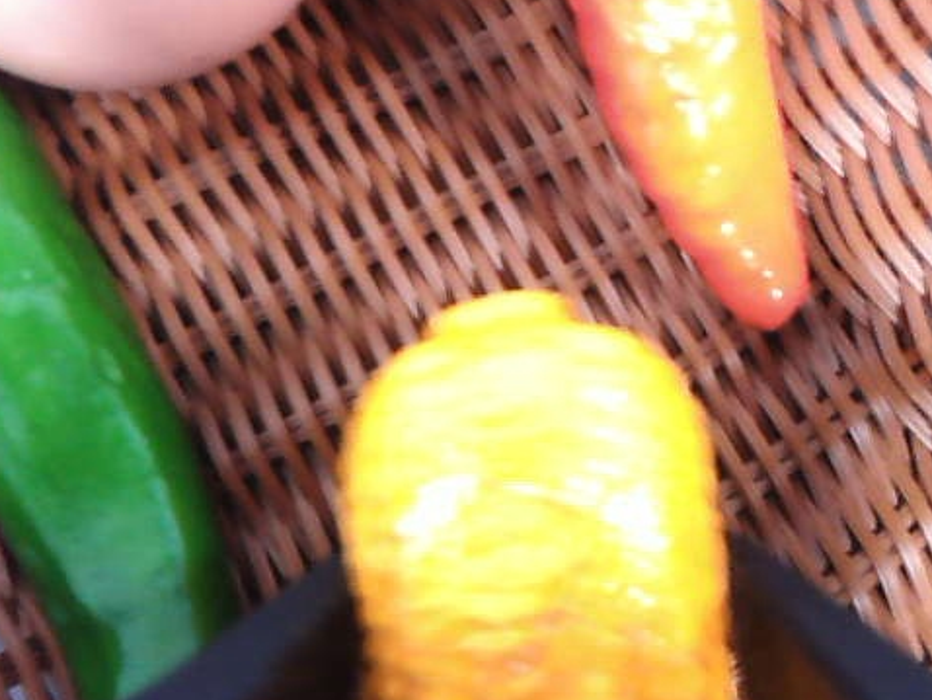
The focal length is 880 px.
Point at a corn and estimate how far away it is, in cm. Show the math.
Location: (535, 546)
Edges: (350, 573), (725, 546)
Size in the image = √((725 − 350)² + (573 − 546)²) = 376 px
Physical size ≈ 4.3 cm
Distance from the camera = focal length × physical size ÷ size in the image = 880 × 4.3 ÷ 376 = 10.1 cm
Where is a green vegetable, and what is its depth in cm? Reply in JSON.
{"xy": [47, 447], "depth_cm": 12.6}
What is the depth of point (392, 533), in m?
0.095
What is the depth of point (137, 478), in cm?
12.8
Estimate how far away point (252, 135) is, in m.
0.154
